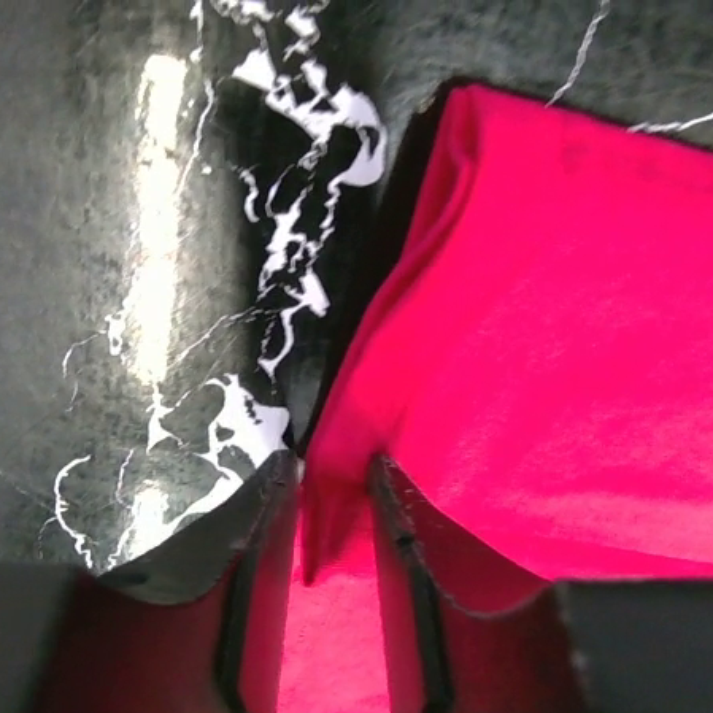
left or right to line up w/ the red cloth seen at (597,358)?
right
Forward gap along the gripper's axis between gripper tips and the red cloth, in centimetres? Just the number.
1.2
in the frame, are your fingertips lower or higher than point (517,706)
higher
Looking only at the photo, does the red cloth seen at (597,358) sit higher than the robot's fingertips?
yes
